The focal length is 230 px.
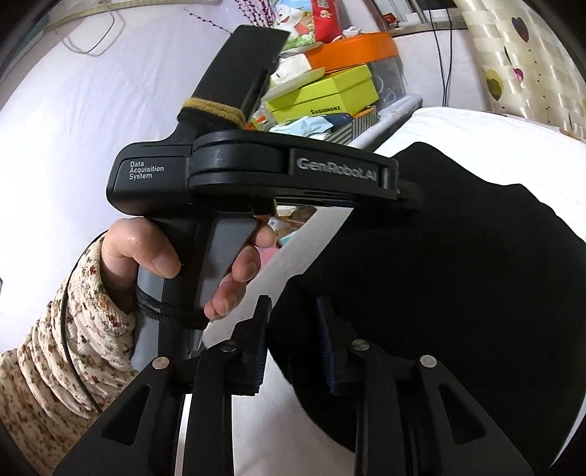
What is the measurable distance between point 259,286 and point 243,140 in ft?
0.58

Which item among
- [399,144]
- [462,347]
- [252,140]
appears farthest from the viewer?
[399,144]

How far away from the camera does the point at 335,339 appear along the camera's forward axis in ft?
0.26

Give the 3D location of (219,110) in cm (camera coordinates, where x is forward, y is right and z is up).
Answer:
(7.9, -3.0, 5.7)

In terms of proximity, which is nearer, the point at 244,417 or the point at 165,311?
the point at 165,311

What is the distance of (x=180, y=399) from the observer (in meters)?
0.06

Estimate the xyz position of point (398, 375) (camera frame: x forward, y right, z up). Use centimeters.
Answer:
(6.1, 3.6, -4.4)

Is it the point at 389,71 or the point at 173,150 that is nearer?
the point at 173,150

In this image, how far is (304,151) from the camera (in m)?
0.07

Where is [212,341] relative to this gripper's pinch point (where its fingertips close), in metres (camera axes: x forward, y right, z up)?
(0.067, -0.078, -0.057)

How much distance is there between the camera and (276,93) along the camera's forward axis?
43.1cm

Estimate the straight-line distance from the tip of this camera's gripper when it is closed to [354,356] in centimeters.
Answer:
6.3

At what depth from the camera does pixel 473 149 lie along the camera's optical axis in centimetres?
20.4

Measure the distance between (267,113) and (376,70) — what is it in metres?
0.35

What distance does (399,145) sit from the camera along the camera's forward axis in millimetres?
285

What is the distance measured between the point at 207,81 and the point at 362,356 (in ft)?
0.42

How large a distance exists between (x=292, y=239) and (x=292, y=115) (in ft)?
1.34

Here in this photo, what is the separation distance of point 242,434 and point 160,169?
17.6 centimetres

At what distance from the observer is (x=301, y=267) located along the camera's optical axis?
0.710ft

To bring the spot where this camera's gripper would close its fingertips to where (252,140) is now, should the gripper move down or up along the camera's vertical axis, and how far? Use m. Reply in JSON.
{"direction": "up", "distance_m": 0.071}

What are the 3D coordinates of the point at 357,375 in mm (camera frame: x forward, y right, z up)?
(64, 22, -44)

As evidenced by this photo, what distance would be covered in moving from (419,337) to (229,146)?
0.13m

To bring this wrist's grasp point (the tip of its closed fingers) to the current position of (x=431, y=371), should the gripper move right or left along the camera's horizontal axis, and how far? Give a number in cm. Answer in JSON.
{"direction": "right", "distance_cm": 4.6}

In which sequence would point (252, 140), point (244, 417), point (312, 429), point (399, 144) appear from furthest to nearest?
point (399, 144), point (244, 417), point (312, 429), point (252, 140)

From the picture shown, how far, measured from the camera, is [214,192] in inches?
2.99

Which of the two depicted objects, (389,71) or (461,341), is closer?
(461,341)

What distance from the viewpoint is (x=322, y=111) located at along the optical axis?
43.5 centimetres
